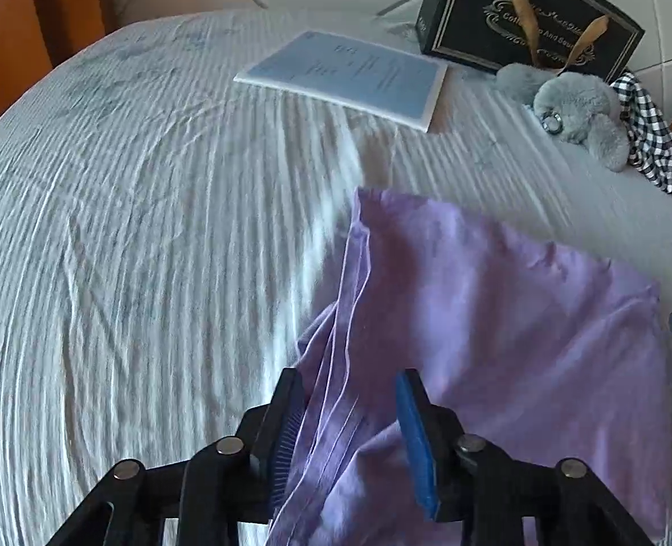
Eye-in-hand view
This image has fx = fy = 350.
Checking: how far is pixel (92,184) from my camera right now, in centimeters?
In this image, the depth of pixel (92,184) is roughly 22.2 centimeters.
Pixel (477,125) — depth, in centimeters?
Relative to the camera, pixel (477,125) sits at a depth of 30.7 centimeters.
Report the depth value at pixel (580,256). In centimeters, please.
The z-distance from the camera to pixel (580,256) is 19.8 centimeters.
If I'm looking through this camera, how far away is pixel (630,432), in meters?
The estimated depth of pixel (630,432) from the camera is 0.147 meters.
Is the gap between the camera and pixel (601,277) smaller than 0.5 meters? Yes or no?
yes
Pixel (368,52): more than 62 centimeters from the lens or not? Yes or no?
no
